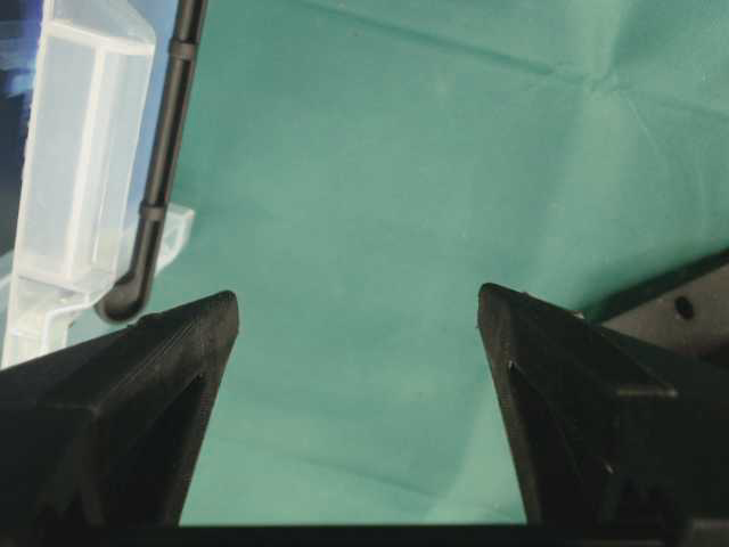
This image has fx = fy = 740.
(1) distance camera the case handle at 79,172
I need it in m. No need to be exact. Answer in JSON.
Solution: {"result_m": 0.17}
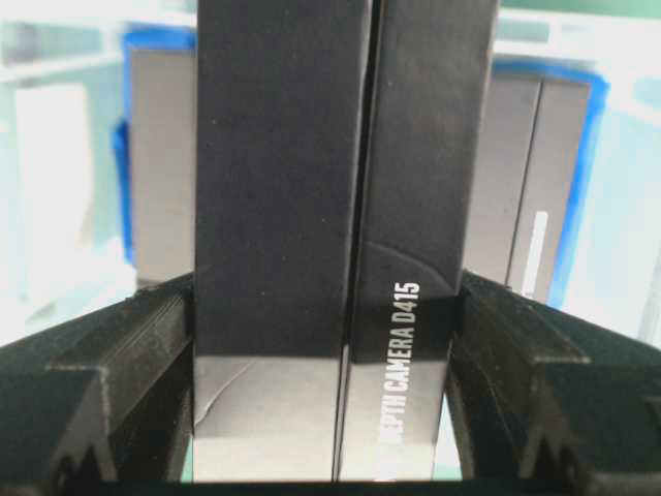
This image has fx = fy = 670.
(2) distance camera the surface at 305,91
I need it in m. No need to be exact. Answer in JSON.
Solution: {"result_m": 0.11}
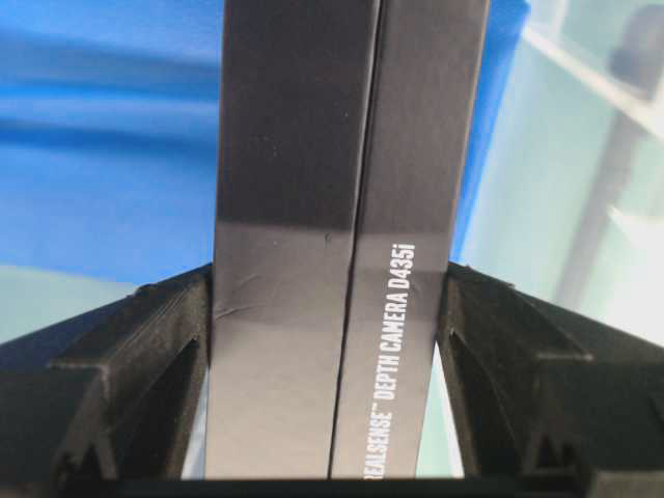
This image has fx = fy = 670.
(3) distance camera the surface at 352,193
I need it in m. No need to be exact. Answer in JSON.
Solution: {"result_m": 0.13}
